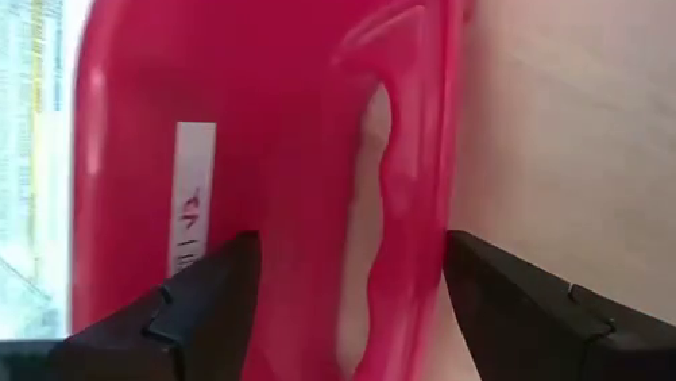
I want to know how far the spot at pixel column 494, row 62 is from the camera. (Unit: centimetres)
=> 11.5
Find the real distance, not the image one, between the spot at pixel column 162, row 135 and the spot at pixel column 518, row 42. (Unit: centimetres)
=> 8.9
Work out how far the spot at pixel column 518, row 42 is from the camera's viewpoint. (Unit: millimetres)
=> 111
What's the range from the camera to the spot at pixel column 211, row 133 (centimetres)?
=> 10.1
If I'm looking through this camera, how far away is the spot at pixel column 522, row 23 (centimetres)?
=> 11.1
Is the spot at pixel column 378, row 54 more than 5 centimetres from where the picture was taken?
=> yes
